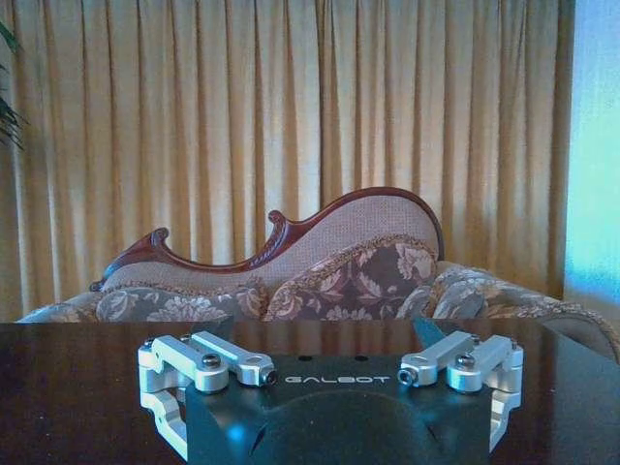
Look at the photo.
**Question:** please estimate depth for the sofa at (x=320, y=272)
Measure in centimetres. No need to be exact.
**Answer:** 160 cm.

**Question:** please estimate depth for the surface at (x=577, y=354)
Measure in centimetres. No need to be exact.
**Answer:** 52 cm.

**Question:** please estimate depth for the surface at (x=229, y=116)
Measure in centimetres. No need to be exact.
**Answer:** 230 cm.

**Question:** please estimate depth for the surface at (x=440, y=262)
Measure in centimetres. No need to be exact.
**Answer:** 167 cm.

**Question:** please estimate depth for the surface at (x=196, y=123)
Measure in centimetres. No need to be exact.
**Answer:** 230 cm.

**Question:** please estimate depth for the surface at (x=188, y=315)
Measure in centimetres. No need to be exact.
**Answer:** 156 cm.

